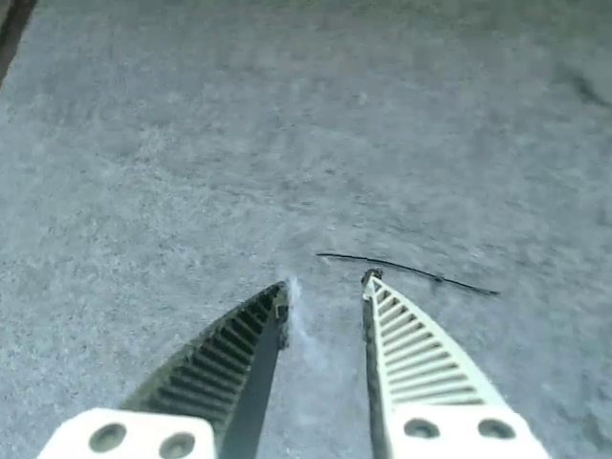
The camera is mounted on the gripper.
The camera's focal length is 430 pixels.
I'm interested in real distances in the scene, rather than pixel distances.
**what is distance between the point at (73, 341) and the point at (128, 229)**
Just about 92 millimeters.

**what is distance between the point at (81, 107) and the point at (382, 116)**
Just about 232 millimeters.

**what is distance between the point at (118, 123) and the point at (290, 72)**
Just about 137 millimeters.

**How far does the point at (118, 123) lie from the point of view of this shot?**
It's 325 millimeters away.

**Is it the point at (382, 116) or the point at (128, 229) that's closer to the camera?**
The point at (382, 116).

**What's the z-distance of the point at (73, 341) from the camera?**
It's 316 millimeters away.

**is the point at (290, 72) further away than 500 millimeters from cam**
no

